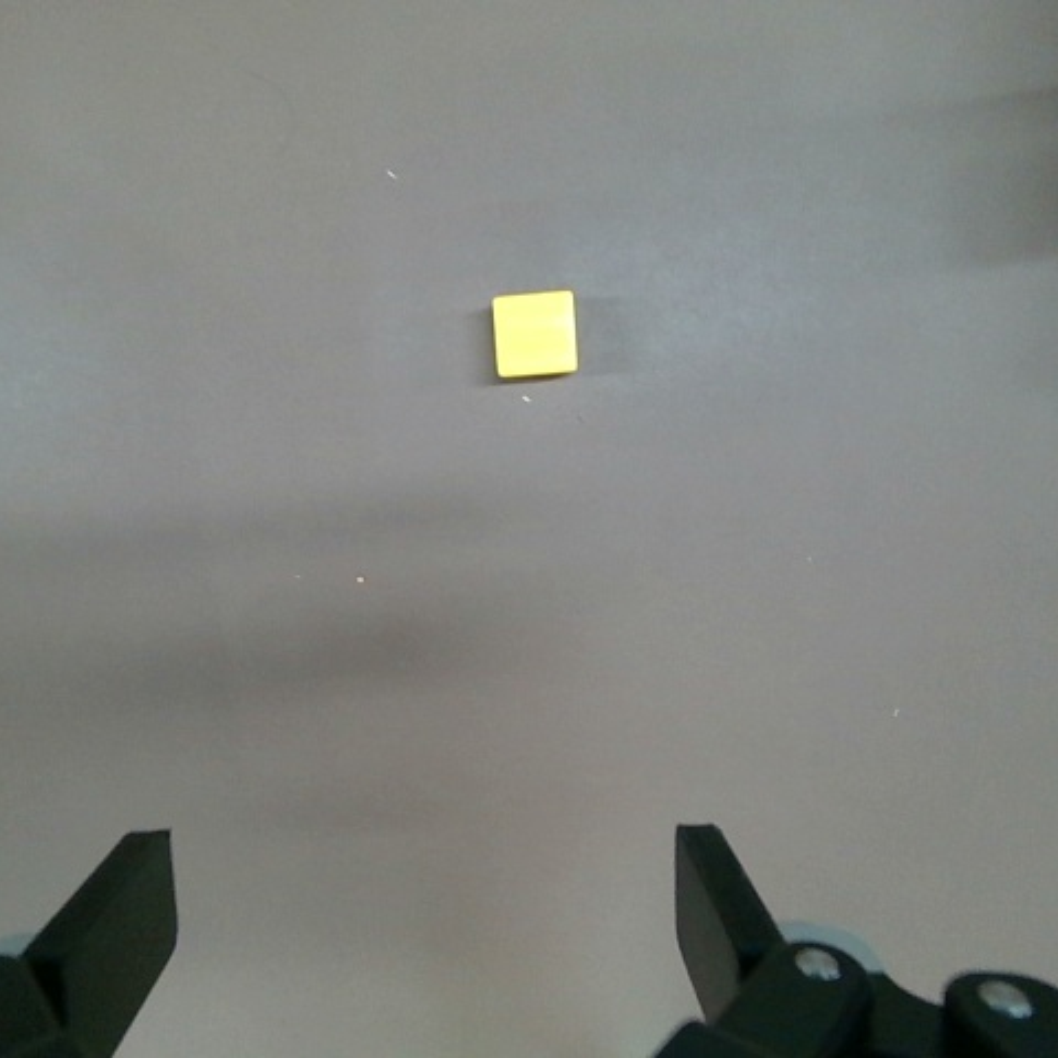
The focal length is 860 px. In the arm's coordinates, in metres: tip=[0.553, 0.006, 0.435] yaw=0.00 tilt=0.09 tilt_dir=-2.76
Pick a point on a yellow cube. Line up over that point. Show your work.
Yellow cube: pixel (536, 342)
Spot straight below the gripper: (511, 525)
Offset right in the picture ≈ 0.018 m
Offset up in the picture ≈ 0.121 m
Picture right, in the arm's axes = (cos(yaw), sin(yaw)) = (cos(0.00), sin(0.00)) = (1.000, 0.000)
Picture up, in the arm's axes = (-sin(yaw), cos(yaw)) = (0.000, 1.000)
Move = offset right × picture right + offset up × picture up = 0.018 × (1.000, 0.000) + 0.121 × (0.000, 1.000) = (0.018, 0.121) m
New position = tip + move = (0.553, 0.006) + (0.018, 0.121) = (0.571, 0.127) m
Length of the move = √(0.018² + 0.121²) = 0.122 m
Lined up before the move (within 0.02 m)? 0.122 ≥ 0.02, so no
